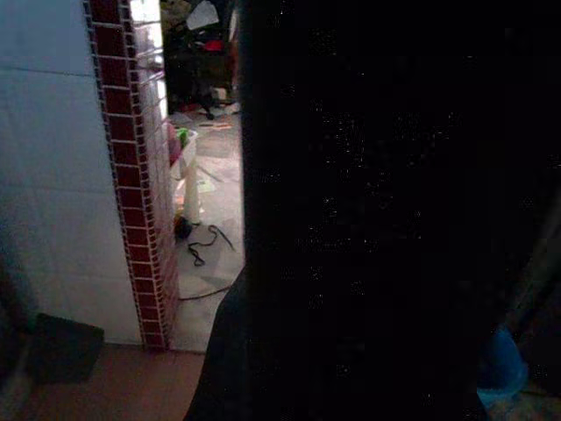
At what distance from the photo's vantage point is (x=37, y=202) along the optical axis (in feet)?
2.257

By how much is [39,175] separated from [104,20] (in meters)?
0.318

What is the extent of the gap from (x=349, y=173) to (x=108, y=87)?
63.4 centimetres

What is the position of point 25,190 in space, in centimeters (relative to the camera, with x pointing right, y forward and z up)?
(-48.8, 67.6, 2.8)

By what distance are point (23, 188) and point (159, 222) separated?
0.839ft

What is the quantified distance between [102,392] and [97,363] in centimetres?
8.0

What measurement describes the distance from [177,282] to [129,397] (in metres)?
0.306

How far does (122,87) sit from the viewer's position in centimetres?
57.7

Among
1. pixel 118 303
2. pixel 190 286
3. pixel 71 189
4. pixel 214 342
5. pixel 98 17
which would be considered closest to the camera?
pixel 214 342

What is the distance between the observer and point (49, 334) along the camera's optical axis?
0.836 m

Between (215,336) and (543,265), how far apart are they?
97.4 cm

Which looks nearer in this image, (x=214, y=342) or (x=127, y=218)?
(x=214, y=342)

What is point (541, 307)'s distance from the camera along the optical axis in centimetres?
85.5

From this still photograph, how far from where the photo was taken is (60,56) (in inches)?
21.91

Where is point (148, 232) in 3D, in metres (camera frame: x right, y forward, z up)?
(-0.269, 0.722, -0.056)

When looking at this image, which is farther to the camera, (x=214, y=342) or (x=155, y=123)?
(x=155, y=123)

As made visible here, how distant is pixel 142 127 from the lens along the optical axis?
62.4 centimetres

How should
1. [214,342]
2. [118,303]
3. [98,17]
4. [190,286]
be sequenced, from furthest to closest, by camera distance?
[190,286] → [118,303] → [98,17] → [214,342]

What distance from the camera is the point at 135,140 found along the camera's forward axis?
62.3 cm

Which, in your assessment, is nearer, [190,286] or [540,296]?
[540,296]

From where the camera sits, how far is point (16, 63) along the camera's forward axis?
1.845 feet

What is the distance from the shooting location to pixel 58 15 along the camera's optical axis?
0.527 meters

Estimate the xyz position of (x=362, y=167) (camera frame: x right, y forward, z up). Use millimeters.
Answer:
(10, 45, 5)
